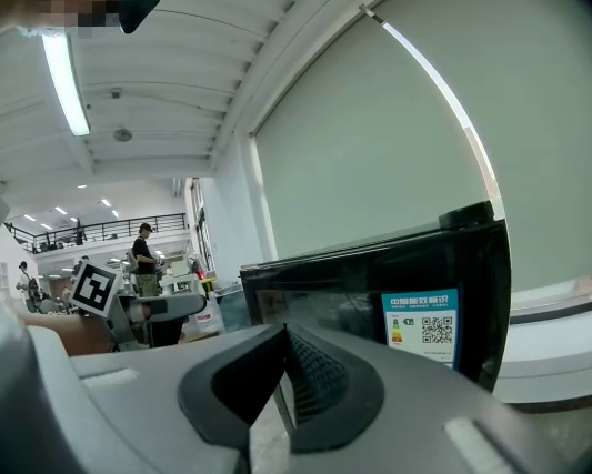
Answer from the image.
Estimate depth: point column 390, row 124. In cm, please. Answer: It's 86.6 cm away.
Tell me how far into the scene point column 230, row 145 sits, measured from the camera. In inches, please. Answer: I'd estimate 83.7 in.
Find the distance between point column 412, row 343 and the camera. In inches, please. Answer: Somewhere near 5.4 in.
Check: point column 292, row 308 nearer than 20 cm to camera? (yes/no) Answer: No.
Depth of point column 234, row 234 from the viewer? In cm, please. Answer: 227.9 cm, roughly.
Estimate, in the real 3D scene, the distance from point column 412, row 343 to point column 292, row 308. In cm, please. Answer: Estimated: 17.0 cm.
